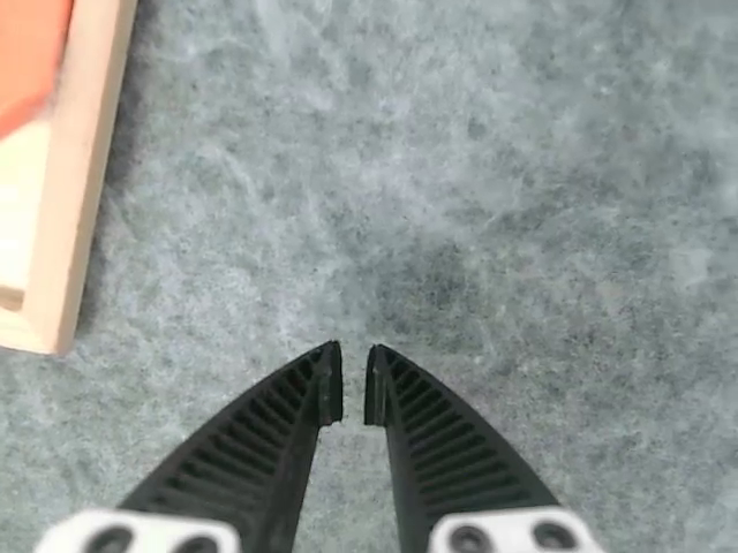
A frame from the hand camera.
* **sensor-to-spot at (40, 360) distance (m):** 0.139
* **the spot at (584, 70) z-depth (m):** 0.138
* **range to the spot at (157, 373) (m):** 0.142
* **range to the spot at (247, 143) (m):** 0.134
